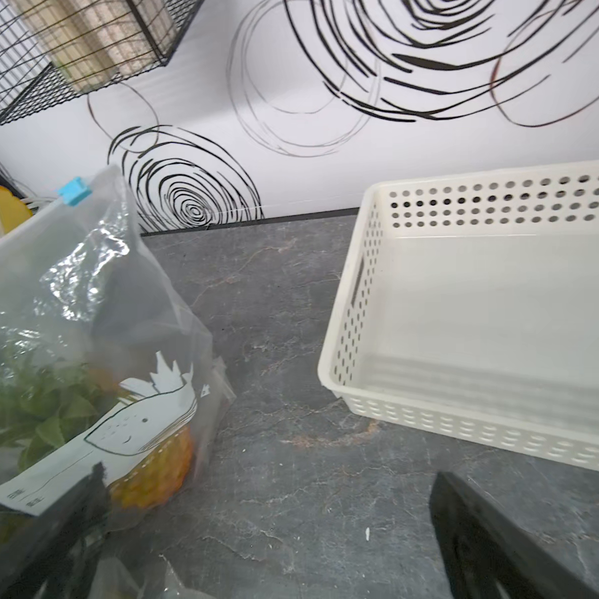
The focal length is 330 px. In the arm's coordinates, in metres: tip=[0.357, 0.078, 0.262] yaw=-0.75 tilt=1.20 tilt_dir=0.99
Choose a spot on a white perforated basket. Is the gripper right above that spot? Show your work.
White perforated basket: at (545, 319)
Spot straight below the gripper: (390, 563)
Error right in the image ≈ 0.186 m
Error up in the image ≈ 0.177 m
Image right, in the arm's axes = (cos(yaw), sin(yaw)) = (cos(-0.75), sin(-0.75)) = (0.732, -0.682)
Image up, in the arm's axes = (-sin(yaw), cos(yaw)) = (0.682, 0.732)
Move = error right · image right + error up · image up = 0.186 · (0.732, -0.682) + 0.177 · (0.682, 0.732) = (0.257, 0.003) m
Goal = tip + move = (0.357, 0.078) + (0.257, 0.003) = (0.614, 0.081) m
Distance to move = √(0.257² + 0.003²) = 0.257 m
Lined up (within 0.02 m)? 0.257 ≥ 0.02, so no
